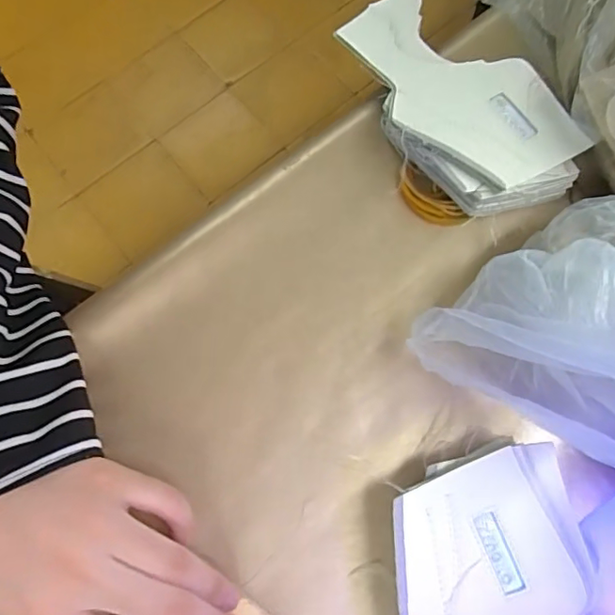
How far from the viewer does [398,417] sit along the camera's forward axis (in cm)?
31.5

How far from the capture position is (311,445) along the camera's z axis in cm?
31.5

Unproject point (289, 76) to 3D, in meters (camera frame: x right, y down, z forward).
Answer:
(-0.040, -0.503, 1.171)

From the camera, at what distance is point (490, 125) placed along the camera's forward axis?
0.32 meters

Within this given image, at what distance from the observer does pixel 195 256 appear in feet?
1.13

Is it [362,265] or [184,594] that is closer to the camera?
[184,594]

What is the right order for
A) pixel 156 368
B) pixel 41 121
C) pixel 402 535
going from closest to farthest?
pixel 402 535
pixel 156 368
pixel 41 121

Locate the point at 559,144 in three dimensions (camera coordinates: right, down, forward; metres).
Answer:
(0.145, -0.094, 0.307)

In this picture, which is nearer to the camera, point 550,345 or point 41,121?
point 550,345

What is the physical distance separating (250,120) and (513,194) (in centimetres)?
93.4

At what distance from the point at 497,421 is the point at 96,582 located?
0.21m

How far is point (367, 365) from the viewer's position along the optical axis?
1.072 ft

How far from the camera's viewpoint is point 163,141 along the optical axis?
1145 millimetres

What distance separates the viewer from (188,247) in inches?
13.64

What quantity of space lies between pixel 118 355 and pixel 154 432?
0.05 meters

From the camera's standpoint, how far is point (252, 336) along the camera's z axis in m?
0.34

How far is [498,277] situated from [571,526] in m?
0.12

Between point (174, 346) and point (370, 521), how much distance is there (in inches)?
5.89

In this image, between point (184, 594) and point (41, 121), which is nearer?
point (184, 594)

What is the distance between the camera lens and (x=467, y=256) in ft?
1.09

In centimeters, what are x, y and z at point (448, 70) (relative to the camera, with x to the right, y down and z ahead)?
(8.8, -14.9, 33.4)

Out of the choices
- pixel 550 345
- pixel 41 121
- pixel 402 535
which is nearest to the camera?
pixel 550 345
